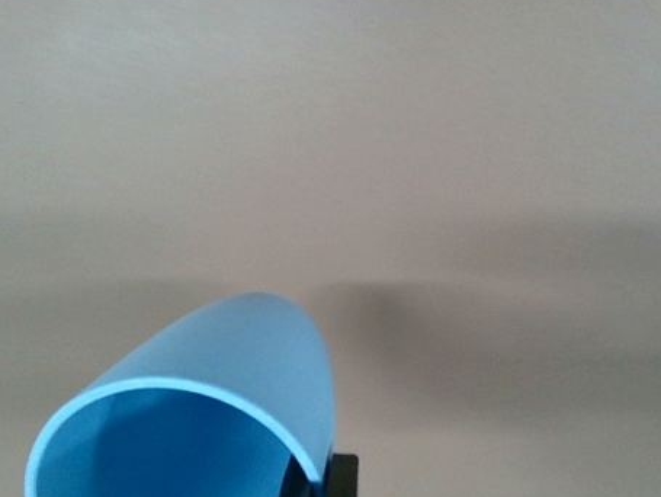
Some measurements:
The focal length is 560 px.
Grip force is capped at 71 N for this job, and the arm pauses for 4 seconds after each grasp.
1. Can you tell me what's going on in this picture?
A blue cup with its open end facing the camera is seen close up beside a dark gripper-like part, against a plain greyish-beige surface with soft shadows.
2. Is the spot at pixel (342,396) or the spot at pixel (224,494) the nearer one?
the spot at pixel (224,494)
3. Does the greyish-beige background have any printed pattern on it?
No, it's plain with soft shadows
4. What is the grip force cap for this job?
The grip force is capped at 71 N.
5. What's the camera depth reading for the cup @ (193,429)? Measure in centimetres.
21.8 centimetres
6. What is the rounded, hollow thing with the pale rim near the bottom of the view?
A blue cup
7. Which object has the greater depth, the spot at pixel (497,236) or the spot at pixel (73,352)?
the spot at pixel (73,352)
